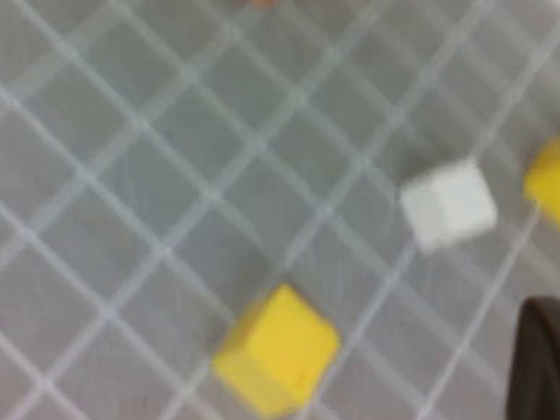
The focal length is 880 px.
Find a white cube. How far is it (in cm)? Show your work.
Pixel: (447, 202)
Edge pixels: (408, 222), (488, 188)
Size in the image = √((488 − 408)² + (222 − 188)²) = 87 px
Real size ≈ 4.5 cm
Distance = focal length × real size / size in the image = 880 × 4.5 / 87 = 45.5 cm
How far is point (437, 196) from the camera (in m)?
0.449
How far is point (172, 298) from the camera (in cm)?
39.7
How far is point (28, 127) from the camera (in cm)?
39.8
